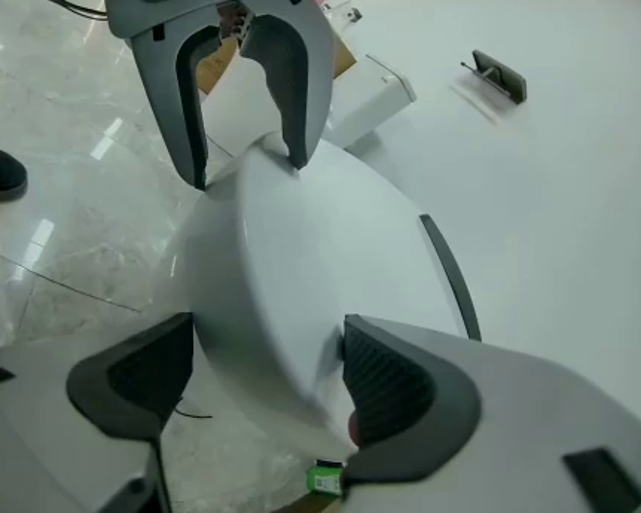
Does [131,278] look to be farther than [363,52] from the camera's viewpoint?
No

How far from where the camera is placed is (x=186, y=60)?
7.6 centimetres

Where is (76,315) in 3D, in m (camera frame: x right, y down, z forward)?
(-0.437, 0.145, 0.271)

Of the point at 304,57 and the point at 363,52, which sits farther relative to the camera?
the point at 363,52

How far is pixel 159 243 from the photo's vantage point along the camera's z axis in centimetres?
46.6

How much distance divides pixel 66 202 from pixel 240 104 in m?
0.64

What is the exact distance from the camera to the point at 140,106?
47.7cm

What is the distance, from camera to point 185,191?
1.875 ft

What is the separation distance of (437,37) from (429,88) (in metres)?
0.46

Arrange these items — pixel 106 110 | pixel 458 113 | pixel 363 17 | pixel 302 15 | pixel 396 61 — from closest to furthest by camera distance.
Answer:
1. pixel 302 15
2. pixel 106 110
3. pixel 458 113
4. pixel 396 61
5. pixel 363 17

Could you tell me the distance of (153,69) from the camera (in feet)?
0.21

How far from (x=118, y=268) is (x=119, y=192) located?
197 mm

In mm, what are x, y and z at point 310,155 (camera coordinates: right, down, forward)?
(-5, -63, 132)

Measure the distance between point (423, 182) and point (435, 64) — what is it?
702mm

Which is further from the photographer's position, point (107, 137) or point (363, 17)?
point (363, 17)

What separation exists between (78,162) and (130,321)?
40.2cm

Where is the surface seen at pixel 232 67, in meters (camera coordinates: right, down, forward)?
(-0.282, -0.660, 0.564)

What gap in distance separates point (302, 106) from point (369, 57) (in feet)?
3.44

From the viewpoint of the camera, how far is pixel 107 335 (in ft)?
1.04

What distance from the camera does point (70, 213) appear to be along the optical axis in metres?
0.28

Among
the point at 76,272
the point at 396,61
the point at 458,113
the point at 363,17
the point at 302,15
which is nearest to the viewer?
the point at 302,15

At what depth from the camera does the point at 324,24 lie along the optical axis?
0.09 meters

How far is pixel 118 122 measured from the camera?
1.317 feet
